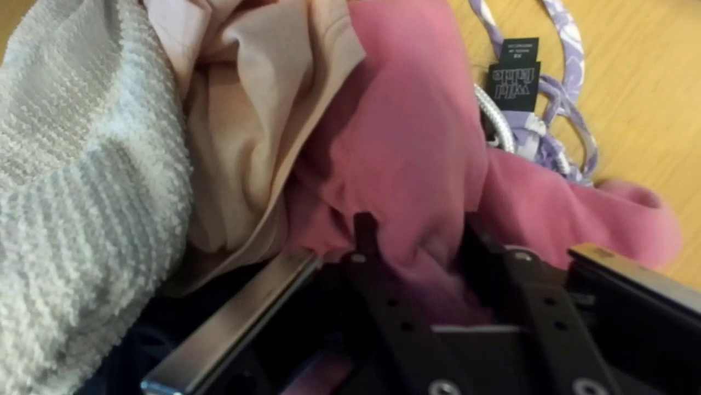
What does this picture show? A dark gripper is reaching into a pile of clothes and cloths in white, peach, pink and purple on a light wooden surface.
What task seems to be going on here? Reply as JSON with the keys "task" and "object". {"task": "picking up a piece of fabric from a pile", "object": "pink cloth"}
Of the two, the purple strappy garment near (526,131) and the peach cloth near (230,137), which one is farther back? The purple strappy garment is the farther one.
